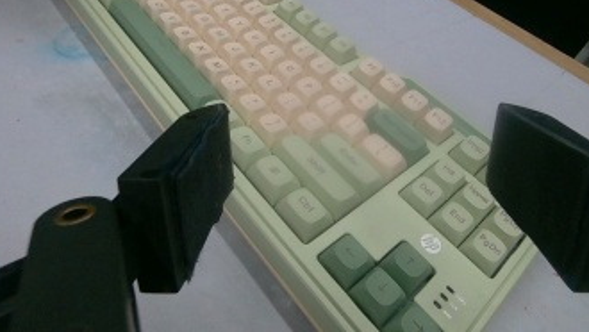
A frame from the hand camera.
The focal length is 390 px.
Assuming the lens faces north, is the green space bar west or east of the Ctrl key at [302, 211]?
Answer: west
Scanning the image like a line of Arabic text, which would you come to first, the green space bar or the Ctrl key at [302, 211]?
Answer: the Ctrl key
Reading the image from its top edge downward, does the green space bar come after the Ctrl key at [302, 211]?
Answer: no
